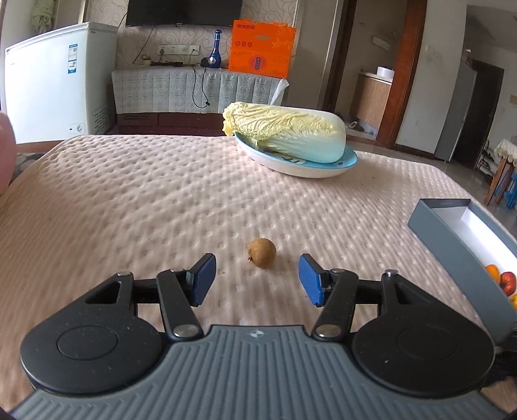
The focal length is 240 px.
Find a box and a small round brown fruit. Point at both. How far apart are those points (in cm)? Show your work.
Box: pixel (261, 48), depth ≈ 134.7 cm
Small round brown fruit: pixel (261, 250), depth ≈ 18.6 cm
Difference in the image plane ≈ 104.1 cm
Depth difference = 134.7 − 18.6 = 116.1 cm
Total distance = √(difference in the image plane² + depth difference²) = √(104.1² + 116.1²) = 155.9 cm
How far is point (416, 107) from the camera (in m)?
2.15
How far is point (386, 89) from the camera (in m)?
2.48
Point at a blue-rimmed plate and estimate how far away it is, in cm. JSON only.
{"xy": [290, 165], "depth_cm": 30.9}
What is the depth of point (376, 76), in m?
2.61
